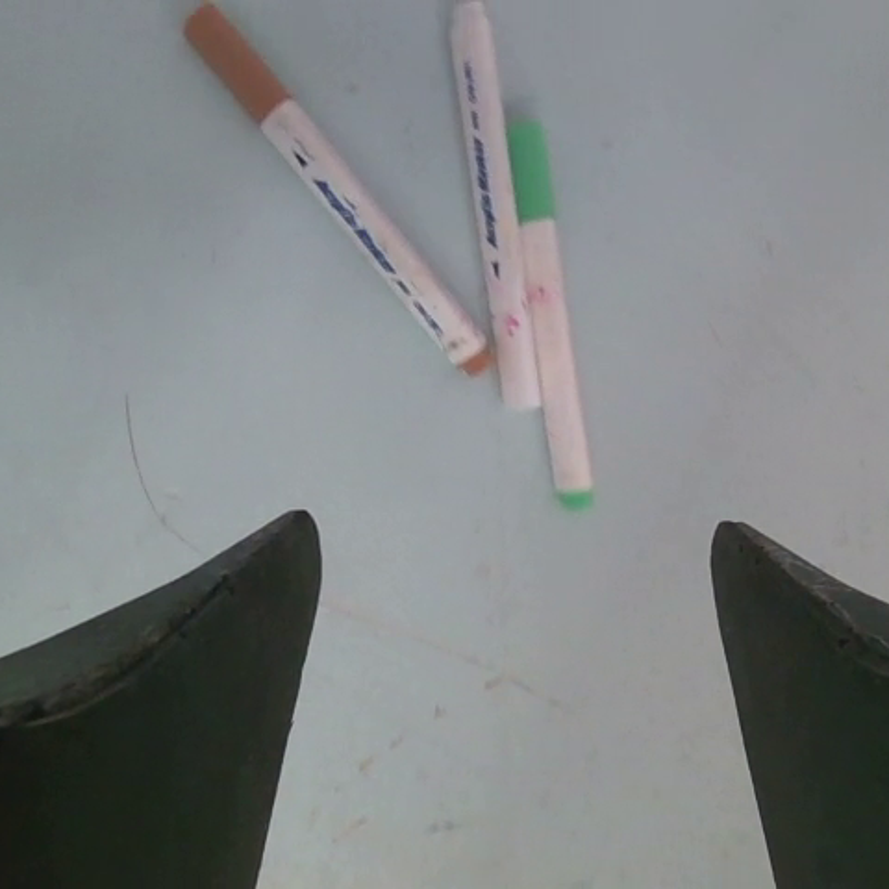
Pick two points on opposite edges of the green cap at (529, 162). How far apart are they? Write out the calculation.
True size ≈ 3.1 cm
Edges: (524, 121), (537, 218)
Size in the image = √((537 - 524)² + (218 - 121)²) = 98 px
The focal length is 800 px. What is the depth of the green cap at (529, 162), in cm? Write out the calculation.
Distance = focal length × true size / size in the image = 800 × 3.1 / 98 = 25.3 cm
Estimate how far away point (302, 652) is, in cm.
14.4
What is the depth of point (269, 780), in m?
0.125
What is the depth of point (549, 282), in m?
0.254
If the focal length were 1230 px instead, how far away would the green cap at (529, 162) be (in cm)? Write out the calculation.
Distance = focal length × true size / size in the image = 1230 × 3.1 / 98 = 38.9 cm
